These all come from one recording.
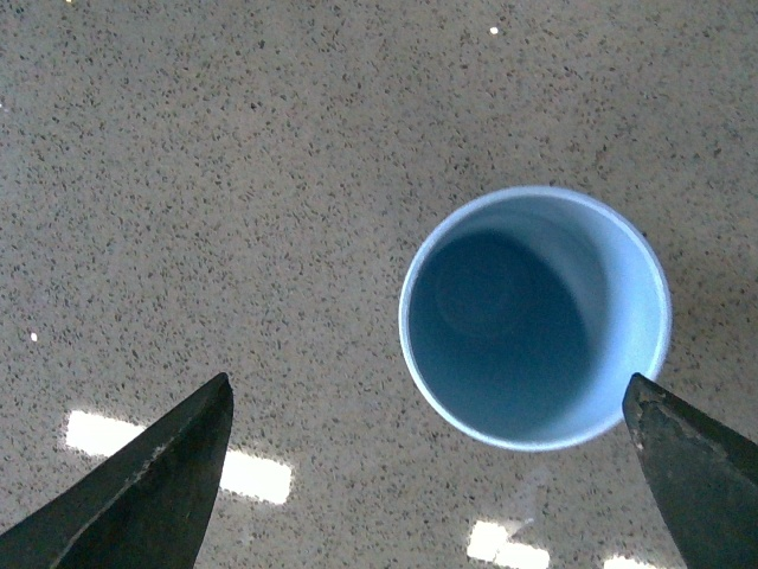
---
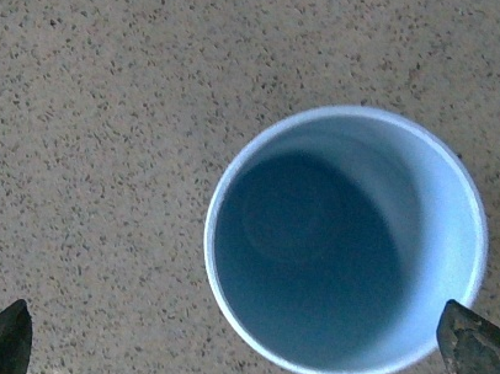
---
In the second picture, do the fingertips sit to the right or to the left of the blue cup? left
